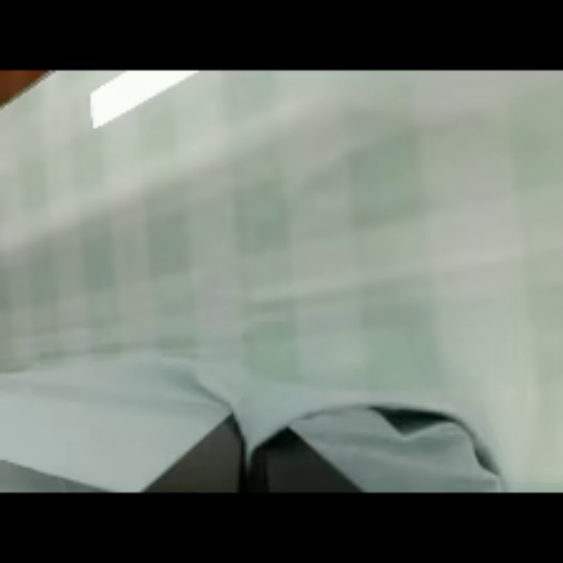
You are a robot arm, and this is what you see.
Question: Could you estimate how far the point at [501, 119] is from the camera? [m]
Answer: 0.264 meters.

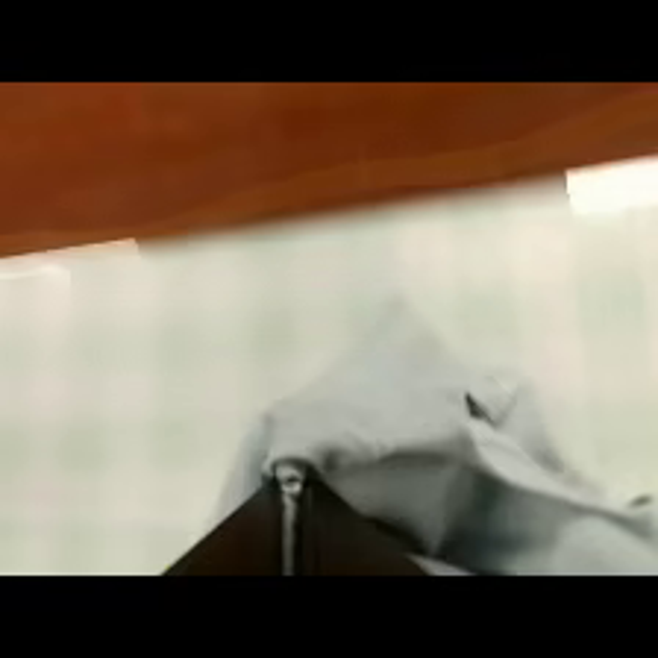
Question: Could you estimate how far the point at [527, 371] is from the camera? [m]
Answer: 0.444 meters.

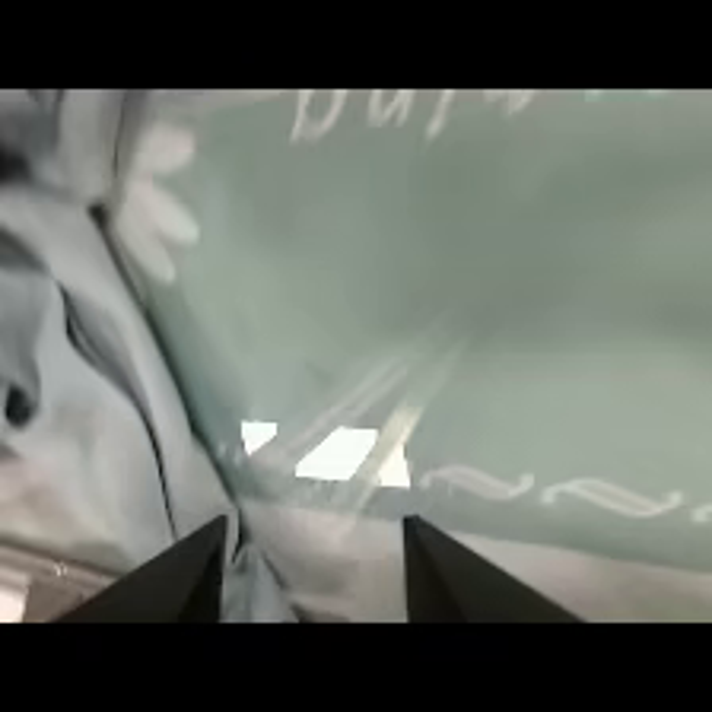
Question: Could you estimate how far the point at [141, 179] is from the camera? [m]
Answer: 0.233 meters.

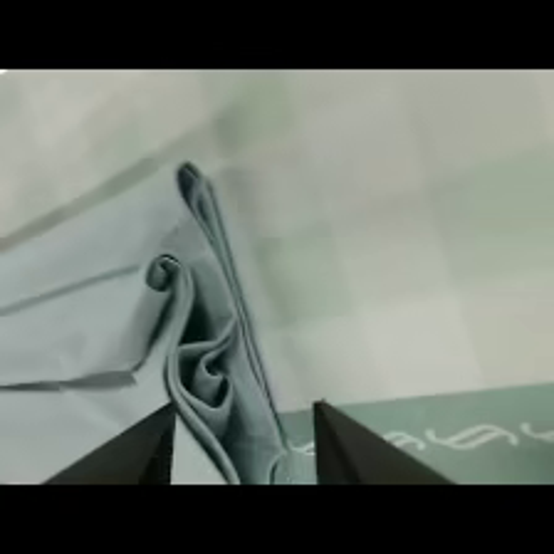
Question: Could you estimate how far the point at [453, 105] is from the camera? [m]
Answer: 0.202 meters.

